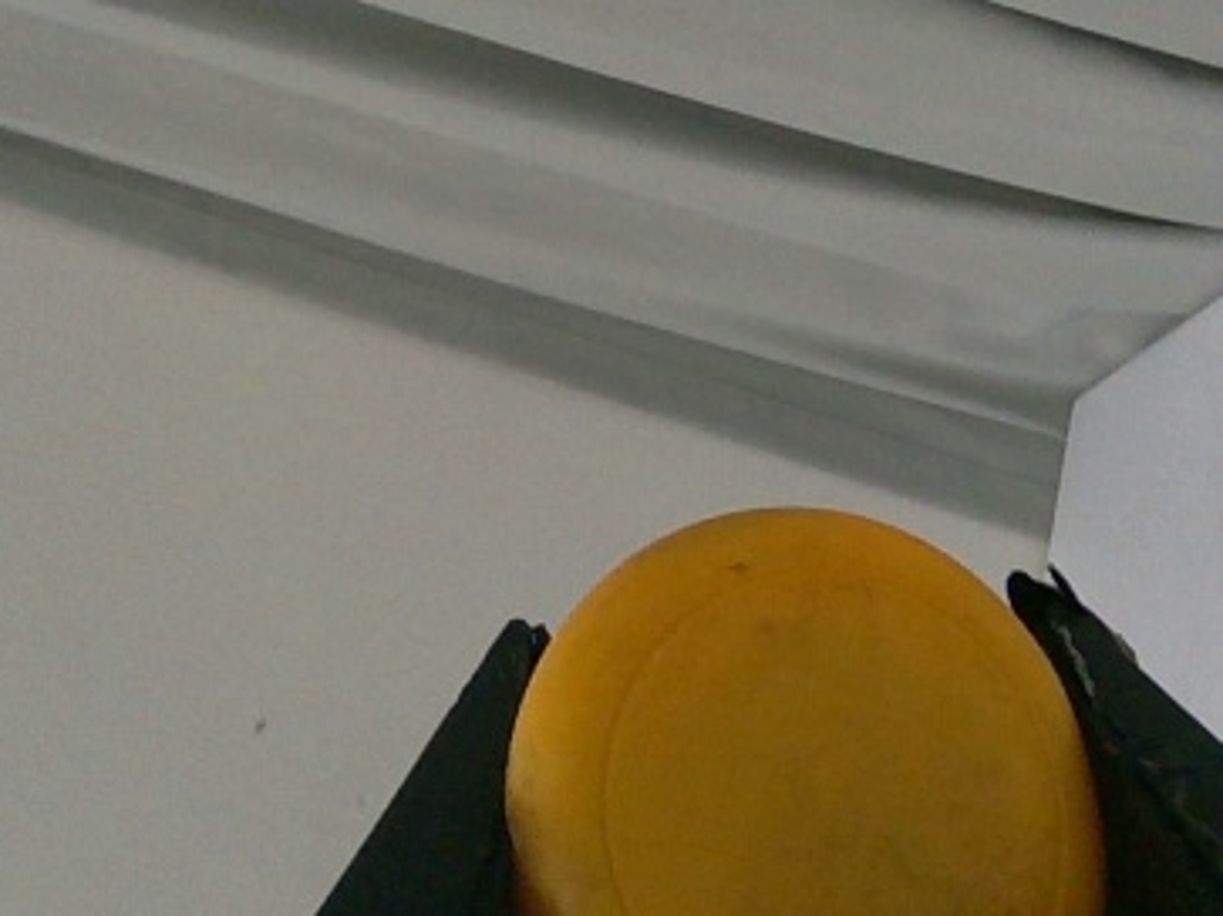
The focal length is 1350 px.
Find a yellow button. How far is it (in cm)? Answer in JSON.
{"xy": [806, 836], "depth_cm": 7.5}
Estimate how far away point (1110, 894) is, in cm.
8.1
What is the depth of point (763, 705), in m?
0.078
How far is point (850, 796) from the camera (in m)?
0.076
